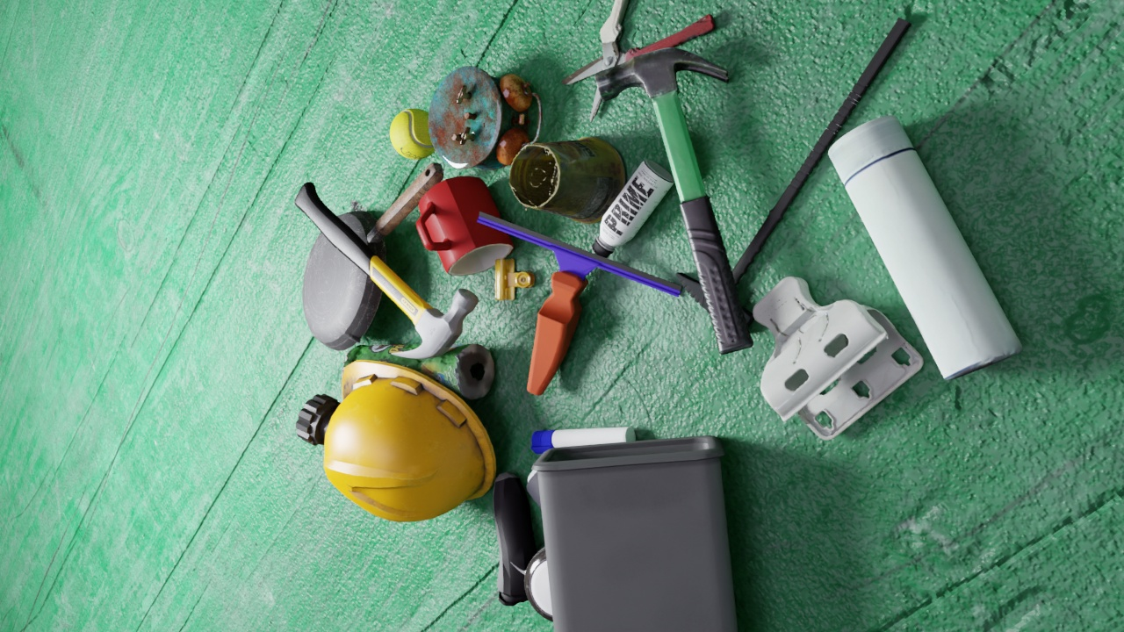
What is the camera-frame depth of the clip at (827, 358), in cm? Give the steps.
Opposite edges: (768, 292), (873, 407)
Actual size across the line of sight ≈ 14.5 cm
Size in the image = √((873 − 768)² + (407 − 292)²) = 156 px
Focal length ≈ 810 px
Distance from the camera = focal length × actual size / size in the image = 810 × 14.5 / 156 = 75.3 cm
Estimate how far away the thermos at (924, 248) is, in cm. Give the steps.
Opposite edges: (859, 126), (984, 366)
Actual size across the line of sight ≈ 23.4 cm
Size in the image = √((984 − 859)² + (366 − 126)²) = 271 px
Distance from the camera = focal length × actual size / size in the image = 810 × 23.4 / 271 = 69.9 cm
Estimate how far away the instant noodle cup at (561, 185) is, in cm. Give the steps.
Opposite edges: (509, 178), (627, 178)
Actual size across the line of sight ≈ 13.0 cm
Size in the image = 627 − 509 = 118 px
Distance from the camera = focal length × actual size / size in the image = 810 × 13.0 / 118 = 89.2 cm
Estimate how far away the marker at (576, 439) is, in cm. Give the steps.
Opposite edges: (530, 443), (635, 435)
Actual size across the line of sight ≈ 12.2 cm
Size in the image = √((635 − 530)² + (443 − 435)²) = 105 px
Distance from the camera = focal length × actual size / size in the image = 810 × 12.2 / 105 = 94.1 cm
